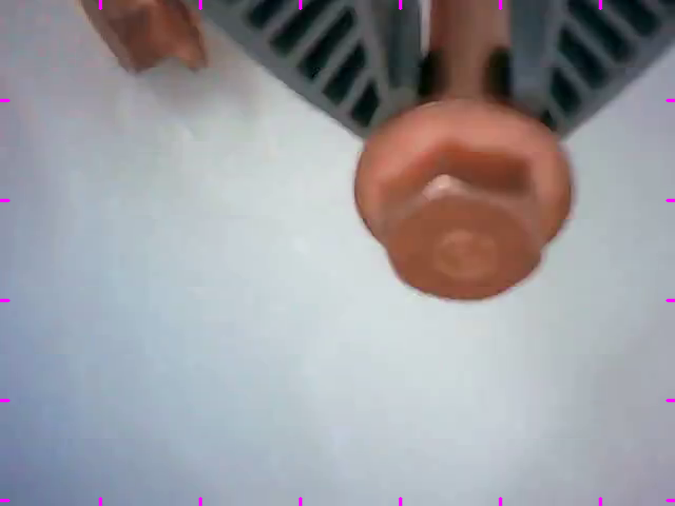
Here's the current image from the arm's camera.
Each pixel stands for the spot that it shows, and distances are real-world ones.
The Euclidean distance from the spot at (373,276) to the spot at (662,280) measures 3.5in.
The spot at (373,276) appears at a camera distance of 6.6in.
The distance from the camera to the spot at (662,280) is 5.8in.
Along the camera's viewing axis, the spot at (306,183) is 6.6in out.
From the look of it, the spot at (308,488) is 7.6in from the camera.
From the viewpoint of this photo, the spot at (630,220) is 5.7in away.
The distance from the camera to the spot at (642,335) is 6.0in.
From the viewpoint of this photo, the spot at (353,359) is 7.0in away.
